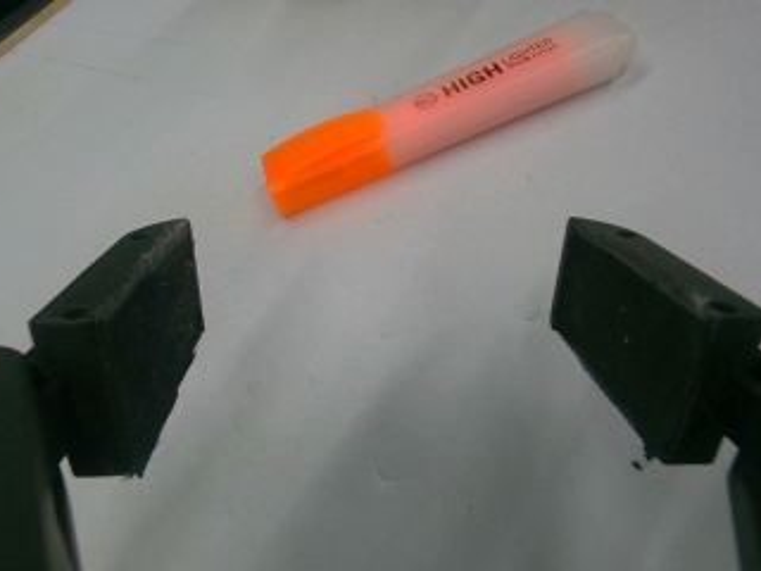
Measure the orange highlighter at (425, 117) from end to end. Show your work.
Actual size ≈ 12.0 cm
Endpoints: (266, 186), (627, 31)
Apparent size = √((627 - 266)² + (186 - 31)²) = 393 px
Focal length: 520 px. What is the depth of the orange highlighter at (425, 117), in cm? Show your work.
Depth = focal length · actual size / apparent size = 520 · 12.0 / 393 = 15.9 cm
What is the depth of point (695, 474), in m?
0.099
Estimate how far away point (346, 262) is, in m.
0.154
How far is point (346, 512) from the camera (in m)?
0.114
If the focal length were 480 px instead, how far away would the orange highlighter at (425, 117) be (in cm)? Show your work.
Depth = focal length · actual size / apparent size = 480 · 12.0 / 393 = 14.7 cm
